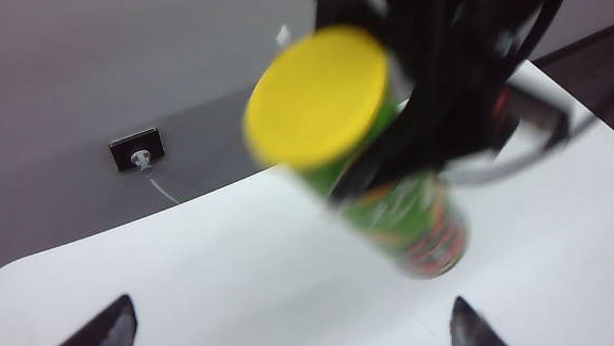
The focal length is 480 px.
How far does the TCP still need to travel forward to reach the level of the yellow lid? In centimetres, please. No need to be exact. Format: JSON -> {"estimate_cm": 13}
